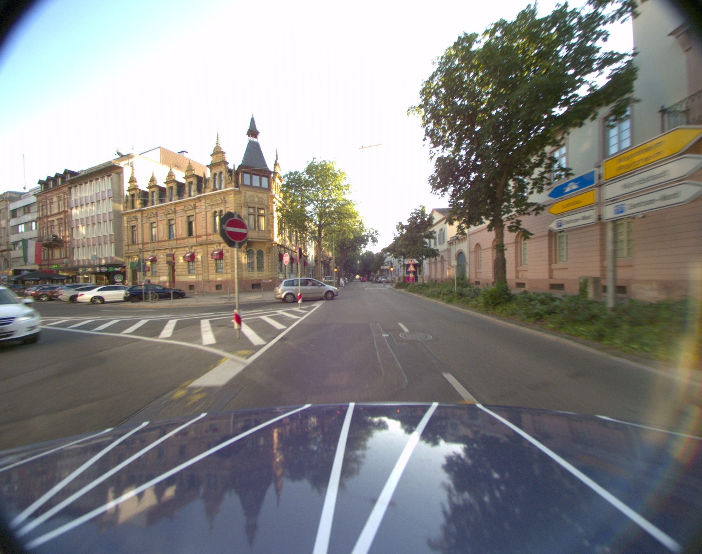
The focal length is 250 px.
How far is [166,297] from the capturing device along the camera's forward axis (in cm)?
1988

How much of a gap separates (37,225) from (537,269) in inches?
2772

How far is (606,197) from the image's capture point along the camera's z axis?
570cm

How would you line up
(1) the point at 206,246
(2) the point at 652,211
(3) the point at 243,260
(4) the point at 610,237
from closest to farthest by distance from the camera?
1. (2) the point at 652,211
2. (4) the point at 610,237
3. (3) the point at 243,260
4. (1) the point at 206,246

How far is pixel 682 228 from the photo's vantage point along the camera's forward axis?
8206mm

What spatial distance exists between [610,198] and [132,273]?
137 feet

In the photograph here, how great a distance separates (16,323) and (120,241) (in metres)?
33.2

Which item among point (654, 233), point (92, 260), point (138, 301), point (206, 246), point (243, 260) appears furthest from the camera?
point (92, 260)

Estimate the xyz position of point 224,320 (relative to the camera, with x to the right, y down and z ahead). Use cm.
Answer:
(-525, 167, 1009)

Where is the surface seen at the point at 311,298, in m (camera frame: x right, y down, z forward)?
(-2.64, 1.24, 16.02)

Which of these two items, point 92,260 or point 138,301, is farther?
point 92,260

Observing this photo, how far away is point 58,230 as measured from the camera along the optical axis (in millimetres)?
38312

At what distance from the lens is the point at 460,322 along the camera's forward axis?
28.9 feet

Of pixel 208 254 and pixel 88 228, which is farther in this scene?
pixel 88 228

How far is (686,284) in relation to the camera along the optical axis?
8.13m

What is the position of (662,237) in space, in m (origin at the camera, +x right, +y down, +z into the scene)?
(10.99, -1.50, 8.74)

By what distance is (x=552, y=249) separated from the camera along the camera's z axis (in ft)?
47.8

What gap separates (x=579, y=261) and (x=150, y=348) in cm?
1812

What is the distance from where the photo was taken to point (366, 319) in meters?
9.43

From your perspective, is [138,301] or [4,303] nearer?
[4,303]

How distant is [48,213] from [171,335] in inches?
2171

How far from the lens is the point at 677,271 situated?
27.4ft

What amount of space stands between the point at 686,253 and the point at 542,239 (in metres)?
7.17
